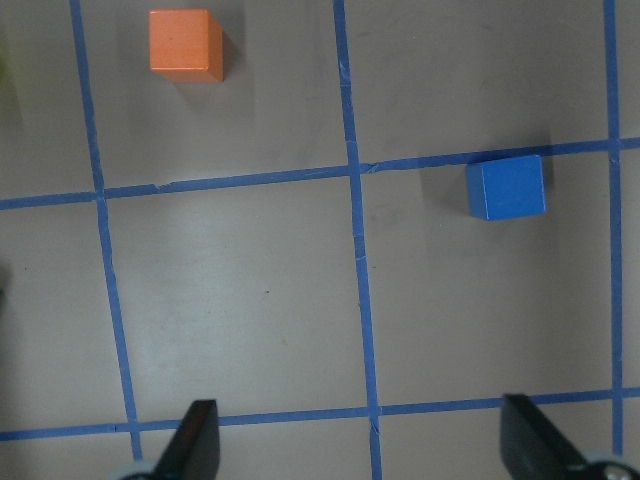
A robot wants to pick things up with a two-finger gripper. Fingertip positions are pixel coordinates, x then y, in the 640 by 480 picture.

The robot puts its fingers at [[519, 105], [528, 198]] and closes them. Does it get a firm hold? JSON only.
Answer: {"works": false, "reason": "finger_hits_object"}

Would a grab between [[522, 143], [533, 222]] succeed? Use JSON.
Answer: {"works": true}

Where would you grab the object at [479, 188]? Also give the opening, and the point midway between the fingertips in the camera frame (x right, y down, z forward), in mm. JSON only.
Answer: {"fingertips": [[495, 137], [518, 235]], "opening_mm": 90, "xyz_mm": [164, -47, 412]}

